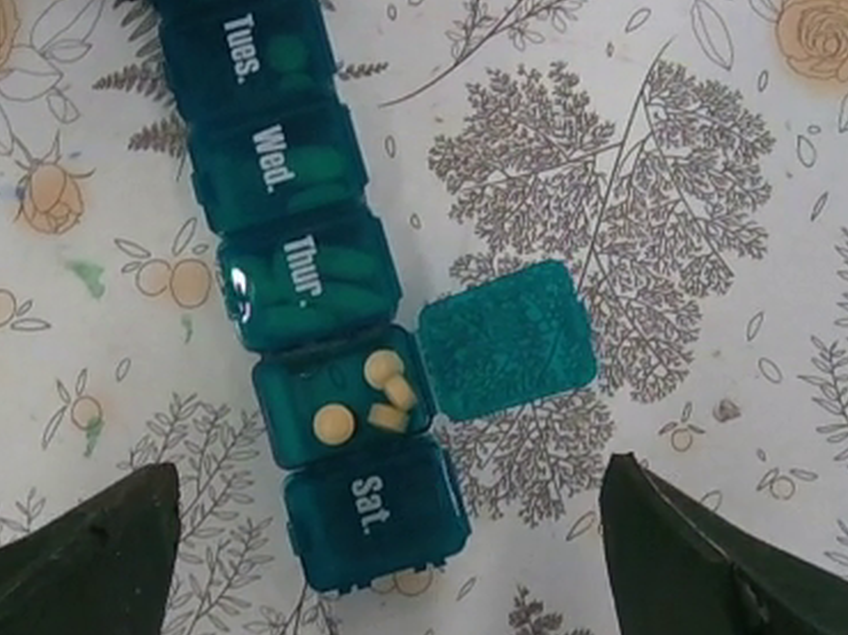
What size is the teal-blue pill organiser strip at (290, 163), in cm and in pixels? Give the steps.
Real size: about 4.0 cm
Edges: (195, 185), (359, 149)
Size in the image = sqrt((359 - 195)^2 + (185 - 149)^2) = 168 px
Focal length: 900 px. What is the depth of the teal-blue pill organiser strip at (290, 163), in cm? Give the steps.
Distance from the camera = focal length * real size / size in the image = 900 * 4.0 / 168 = 21.4 cm
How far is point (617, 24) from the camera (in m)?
0.241
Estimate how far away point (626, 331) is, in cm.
23.3
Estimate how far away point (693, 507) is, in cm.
12.2
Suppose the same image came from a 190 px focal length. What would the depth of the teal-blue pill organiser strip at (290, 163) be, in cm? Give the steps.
Distance from the camera = focal length * real size / size in the image = 190 * 4.0 / 168 = 4.5 cm
